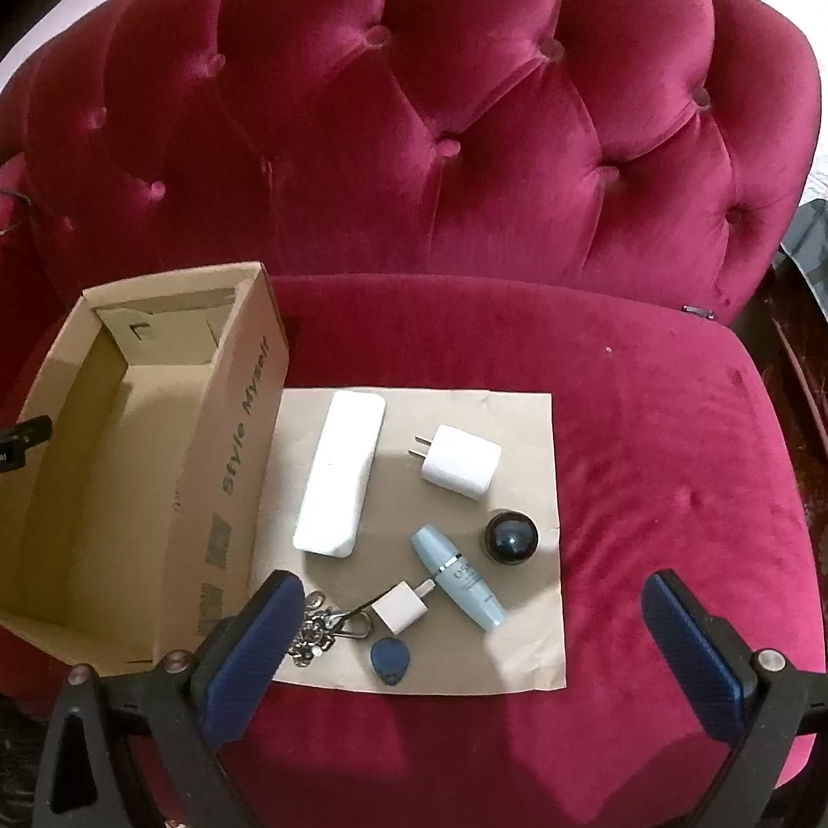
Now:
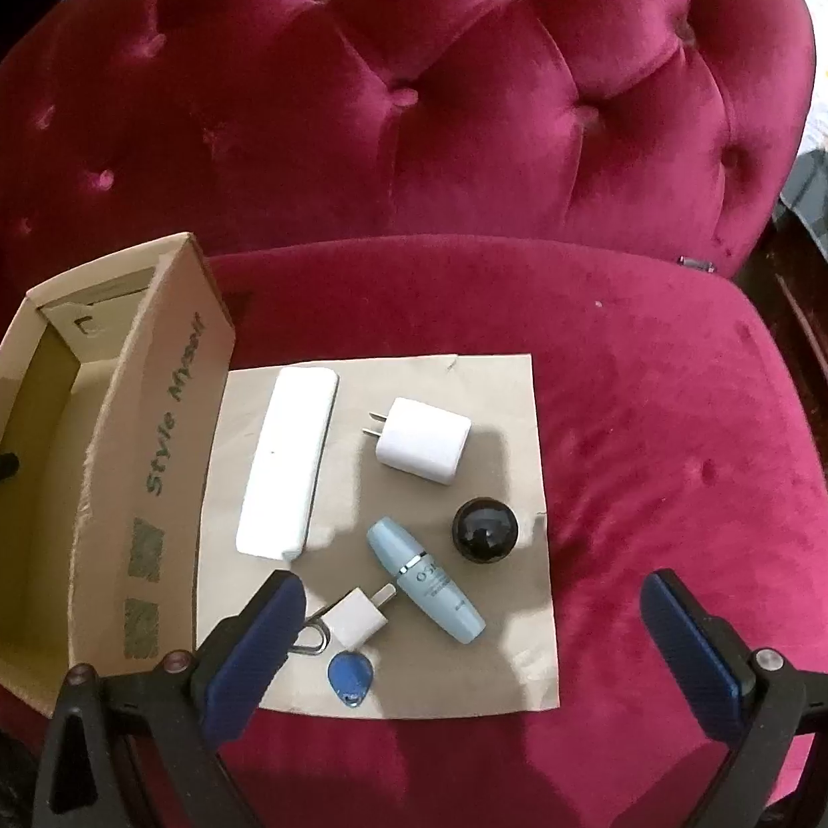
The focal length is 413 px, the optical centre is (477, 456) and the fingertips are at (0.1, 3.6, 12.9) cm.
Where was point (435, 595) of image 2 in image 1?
[468, 590]
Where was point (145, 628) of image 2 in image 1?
[213, 611]
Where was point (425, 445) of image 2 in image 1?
[463, 467]
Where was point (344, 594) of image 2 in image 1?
[391, 587]
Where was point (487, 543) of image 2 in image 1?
[512, 549]
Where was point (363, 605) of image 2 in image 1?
[407, 596]
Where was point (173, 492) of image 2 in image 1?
[240, 493]
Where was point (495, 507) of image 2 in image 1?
[519, 520]
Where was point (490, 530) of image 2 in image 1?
[515, 539]
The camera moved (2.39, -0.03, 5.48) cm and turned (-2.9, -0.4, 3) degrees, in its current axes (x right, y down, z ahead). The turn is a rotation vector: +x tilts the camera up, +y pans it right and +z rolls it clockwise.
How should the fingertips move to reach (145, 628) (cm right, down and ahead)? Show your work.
Same point in image 1: (213, 611)
Lens distortion: too large to triangulate
Depth ≈ 15.6 cm
Right of the camera ≈ -18.2 cm
Down from the camera ≈ 9.5 cm
Offset = (right, down, depth) - fingertips = (-18.2, 9.5, 15.6) - (0.1, 3.6, 12.9) = (-18.3, 5.9, 2.7) cm
Would closing now pinch that exact spot? no
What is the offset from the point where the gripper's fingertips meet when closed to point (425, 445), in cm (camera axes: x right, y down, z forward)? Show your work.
Same point in image 1: (463, 467)
Lens distortion: small
With the camera's turn undone = (463, 467) rotated by (2.9, 0.4, -3) degrees = (466, 447)
Parallax in x = 466 - 425 = 41 px
Pixels from centre = 466 - 477 = -11 px
Depth = (focal length × move right - pixels from centre × move ahead) / parallax = (413 × 2.39 - (-11) × 5.48) / 41 = (987.07 - (-60.28)) / 41 = 1047.35 / 41 = 25.5 cm
Right of the camera = (x - centre x) × depth / focal length = (425 - 477) × 25.5 / 413 = -3.2 cm
Down from the camera = (y - centre y) × depth / focal length = (445 - 456) × 25.5 / 413 = -0.7 cm
Offset = (right, down, depth) - fingertips = (-3.2, -0.7, 25.5) - (0.1, 3.6, 12.9) = (-3.3, -4.3, 12.6) cm
Would closing now pinch that exact spot? no
